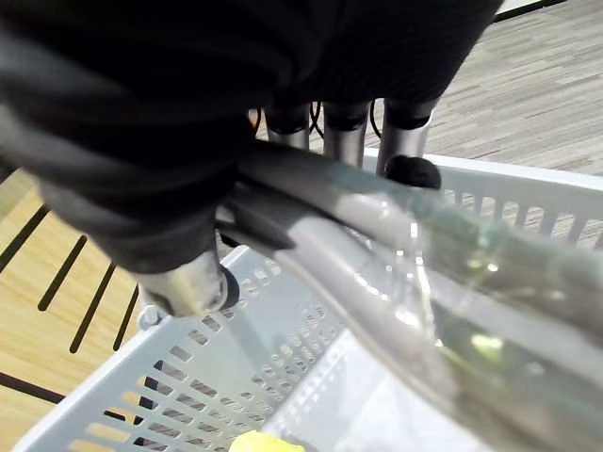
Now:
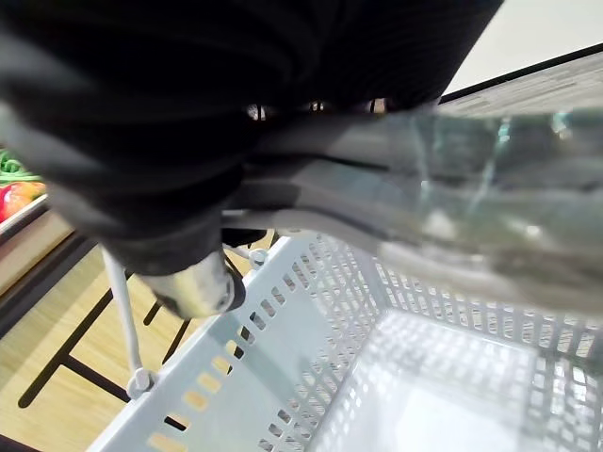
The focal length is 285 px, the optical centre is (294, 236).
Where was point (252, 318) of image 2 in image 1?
hidden
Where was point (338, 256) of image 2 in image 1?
hidden
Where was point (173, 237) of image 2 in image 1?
on the gripper
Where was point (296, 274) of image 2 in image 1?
hidden
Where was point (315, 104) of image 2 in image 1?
on the gripper
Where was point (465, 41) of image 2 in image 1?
on the gripper
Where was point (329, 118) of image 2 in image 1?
on the gripper
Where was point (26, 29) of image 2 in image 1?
on the gripper
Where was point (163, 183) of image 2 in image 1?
on the gripper
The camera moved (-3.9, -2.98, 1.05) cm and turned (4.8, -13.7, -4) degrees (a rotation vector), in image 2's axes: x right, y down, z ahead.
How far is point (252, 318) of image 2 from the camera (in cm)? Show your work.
Same point in image 1: hidden, so can't triangulate
Estimated depth ≈ 22.8 cm
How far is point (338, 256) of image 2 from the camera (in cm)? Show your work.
Same point in image 1: hidden, so can't triangulate
Estimated depth ≈ 30.2 cm
